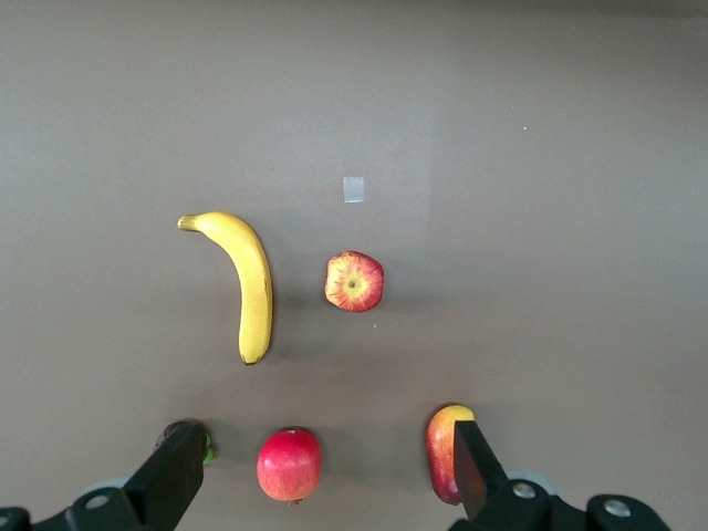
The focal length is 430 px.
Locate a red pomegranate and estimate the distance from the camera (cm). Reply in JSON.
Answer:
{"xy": [289, 466], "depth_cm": 48.3}

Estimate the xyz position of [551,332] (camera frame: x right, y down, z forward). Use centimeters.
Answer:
(24.2, 7.8, 53.3)

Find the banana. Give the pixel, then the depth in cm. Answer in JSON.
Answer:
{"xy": [252, 285], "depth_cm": 48.4}

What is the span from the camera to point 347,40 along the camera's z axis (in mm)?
489

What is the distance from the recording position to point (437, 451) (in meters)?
0.506

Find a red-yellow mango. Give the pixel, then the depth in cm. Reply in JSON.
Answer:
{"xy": [441, 448], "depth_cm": 50.3}

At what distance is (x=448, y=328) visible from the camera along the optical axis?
530 millimetres

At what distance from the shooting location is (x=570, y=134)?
0.506m

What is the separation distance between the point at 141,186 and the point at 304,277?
0.221 meters

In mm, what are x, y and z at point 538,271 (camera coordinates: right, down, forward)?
(222, 2, 524)

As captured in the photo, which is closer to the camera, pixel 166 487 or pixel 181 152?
pixel 166 487

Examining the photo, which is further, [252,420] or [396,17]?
[252,420]

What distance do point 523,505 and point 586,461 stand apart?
559 mm

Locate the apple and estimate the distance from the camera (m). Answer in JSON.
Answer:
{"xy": [354, 282], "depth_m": 0.464}

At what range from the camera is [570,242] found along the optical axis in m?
0.521

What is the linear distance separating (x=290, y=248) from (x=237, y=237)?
0.213 feet

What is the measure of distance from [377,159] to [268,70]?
16.2 cm

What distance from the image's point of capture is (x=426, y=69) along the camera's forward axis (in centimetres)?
49.4

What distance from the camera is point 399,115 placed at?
500 mm

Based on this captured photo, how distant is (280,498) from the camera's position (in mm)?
489

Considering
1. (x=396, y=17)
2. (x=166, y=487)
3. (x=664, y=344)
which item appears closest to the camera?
(x=166, y=487)
